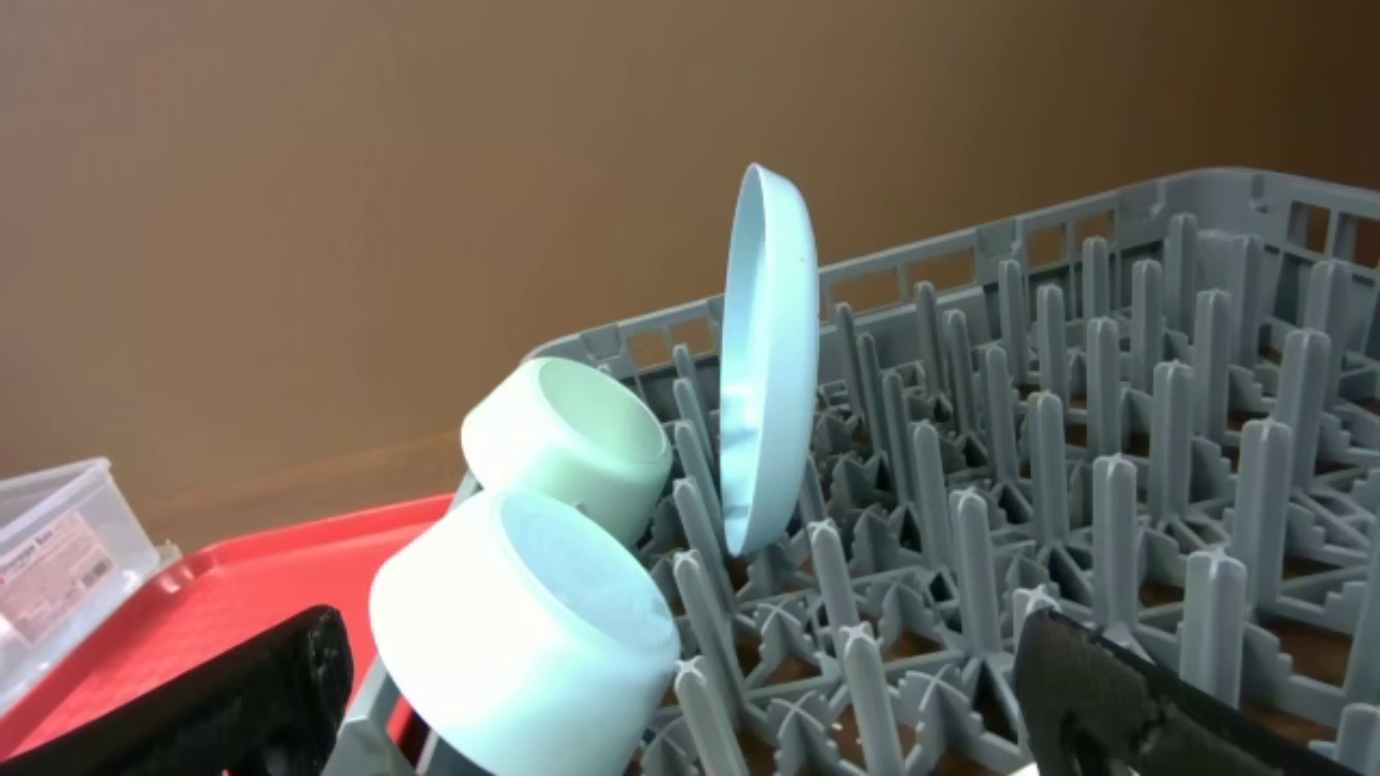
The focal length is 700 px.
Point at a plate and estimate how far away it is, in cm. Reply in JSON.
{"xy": [764, 356], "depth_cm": 26.0}
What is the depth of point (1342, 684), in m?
0.245
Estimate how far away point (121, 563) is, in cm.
53.4
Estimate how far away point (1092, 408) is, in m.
0.358
